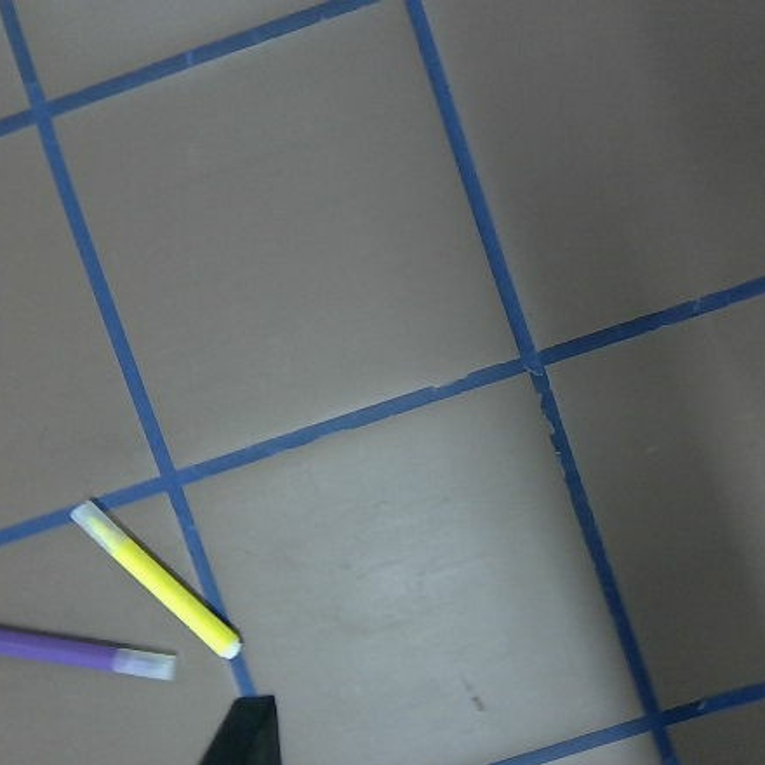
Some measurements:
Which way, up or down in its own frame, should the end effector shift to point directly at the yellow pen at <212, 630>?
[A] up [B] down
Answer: B
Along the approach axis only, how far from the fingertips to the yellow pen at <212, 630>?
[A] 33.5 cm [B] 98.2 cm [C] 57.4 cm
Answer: A
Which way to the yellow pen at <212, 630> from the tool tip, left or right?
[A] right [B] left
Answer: B
